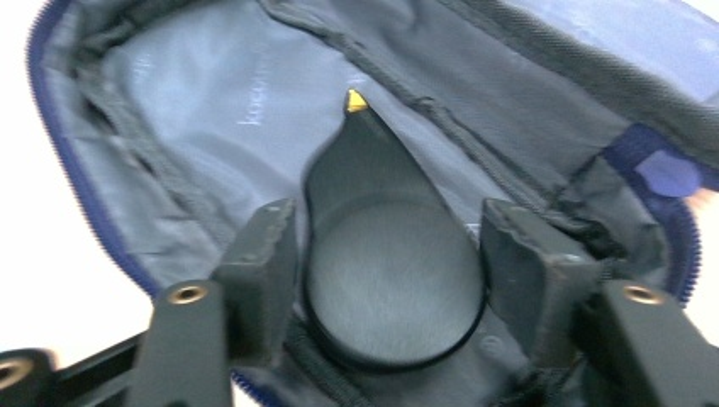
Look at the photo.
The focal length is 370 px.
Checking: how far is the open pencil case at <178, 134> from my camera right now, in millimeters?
about 145 millimeters
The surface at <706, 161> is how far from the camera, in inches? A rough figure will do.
about 3 inches
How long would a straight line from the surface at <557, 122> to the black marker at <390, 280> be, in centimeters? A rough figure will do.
about 7 centimeters
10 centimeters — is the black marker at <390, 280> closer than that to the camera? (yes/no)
yes
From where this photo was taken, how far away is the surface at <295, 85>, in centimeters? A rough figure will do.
about 15 centimeters
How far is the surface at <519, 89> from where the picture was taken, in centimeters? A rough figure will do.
about 12 centimeters
